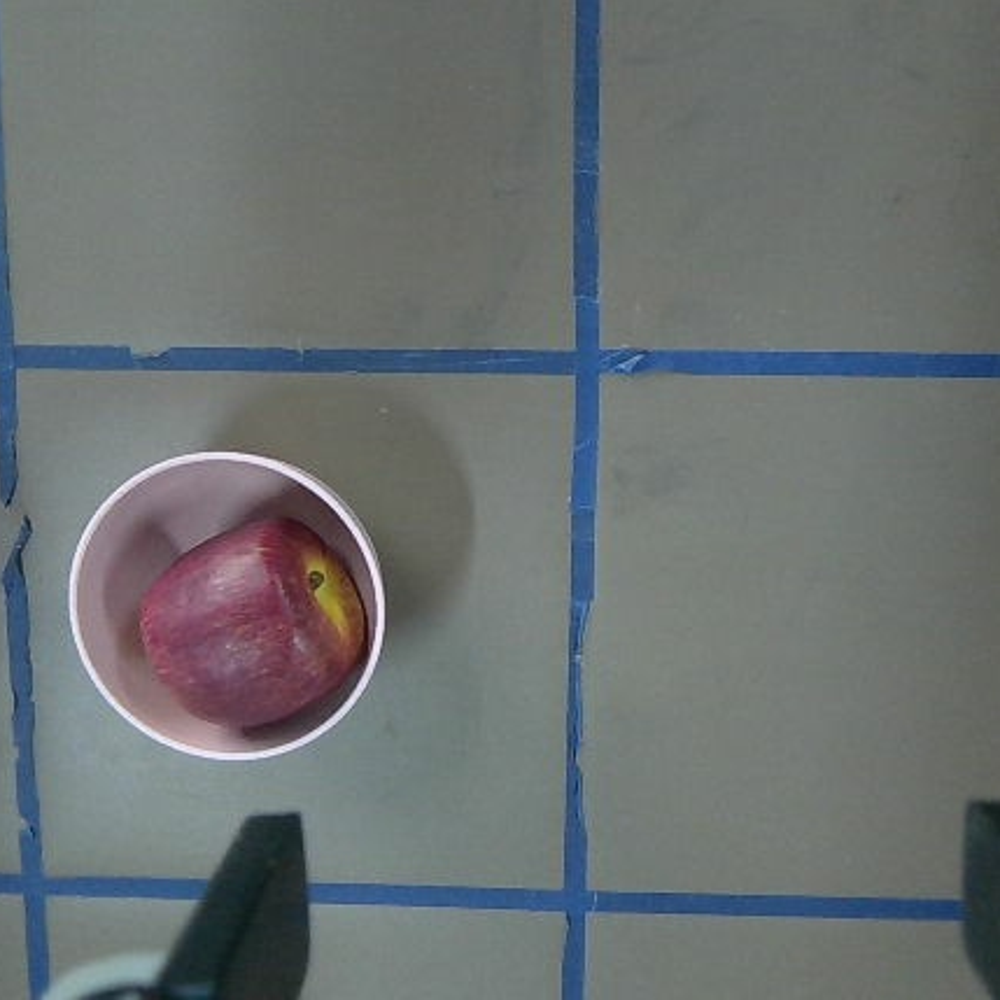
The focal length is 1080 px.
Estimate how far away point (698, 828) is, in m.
0.473
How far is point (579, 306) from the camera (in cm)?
44.1
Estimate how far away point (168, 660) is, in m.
0.396
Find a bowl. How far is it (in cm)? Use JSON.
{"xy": [182, 500], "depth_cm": 44.3}
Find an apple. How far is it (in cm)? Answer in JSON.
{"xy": [255, 616], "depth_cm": 38.8}
